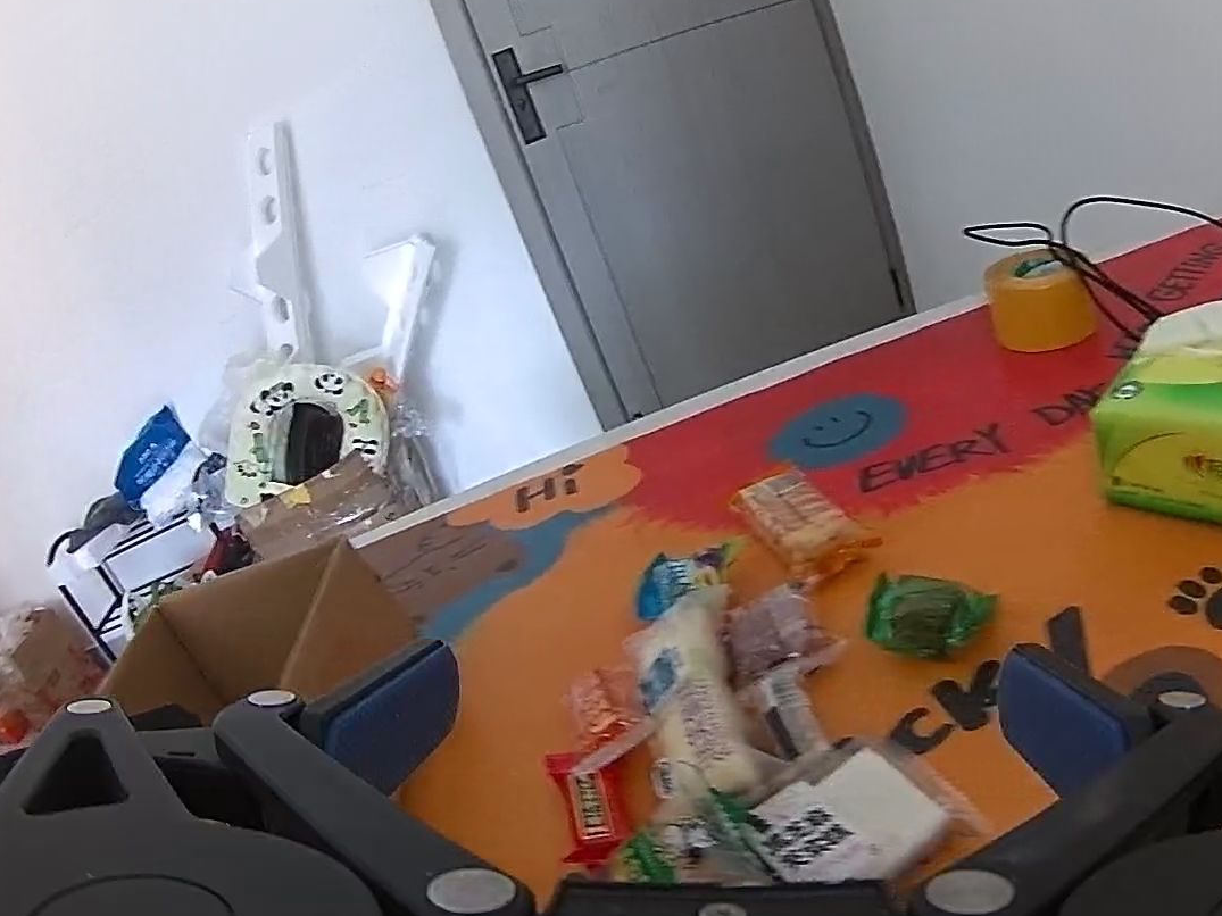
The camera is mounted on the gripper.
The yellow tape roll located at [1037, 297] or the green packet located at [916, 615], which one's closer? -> the green packet
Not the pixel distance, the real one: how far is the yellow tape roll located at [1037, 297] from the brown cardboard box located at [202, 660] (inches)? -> 23.6 inches
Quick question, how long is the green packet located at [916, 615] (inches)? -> 2.0 inches
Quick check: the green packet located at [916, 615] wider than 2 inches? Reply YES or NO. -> NO
